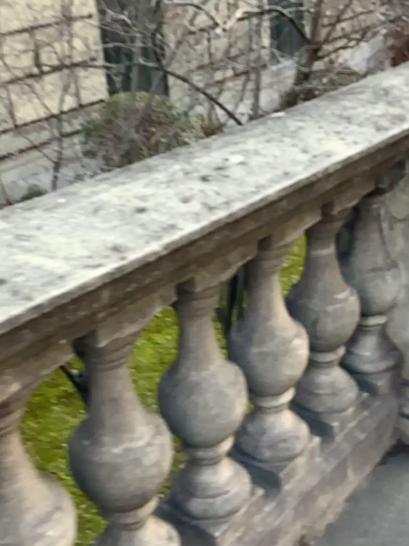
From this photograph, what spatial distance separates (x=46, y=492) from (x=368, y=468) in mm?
1180

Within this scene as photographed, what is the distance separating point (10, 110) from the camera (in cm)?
256

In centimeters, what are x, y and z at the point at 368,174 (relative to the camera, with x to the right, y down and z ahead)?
(38, -23, 191)

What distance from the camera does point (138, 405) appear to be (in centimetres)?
203

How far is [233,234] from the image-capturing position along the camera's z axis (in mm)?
1591

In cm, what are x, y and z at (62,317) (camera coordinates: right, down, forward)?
(-21, 7, 127)

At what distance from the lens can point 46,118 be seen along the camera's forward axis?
8.64 ft

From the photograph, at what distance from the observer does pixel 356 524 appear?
87.3 inches

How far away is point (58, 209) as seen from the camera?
1.42 meters

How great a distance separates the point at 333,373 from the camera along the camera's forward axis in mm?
2197

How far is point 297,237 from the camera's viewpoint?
80.1 inches

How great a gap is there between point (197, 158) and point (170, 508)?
0.77 metres

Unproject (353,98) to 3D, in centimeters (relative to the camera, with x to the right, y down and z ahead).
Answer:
(38, -45, 216)

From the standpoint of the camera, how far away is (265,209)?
159 centimetres
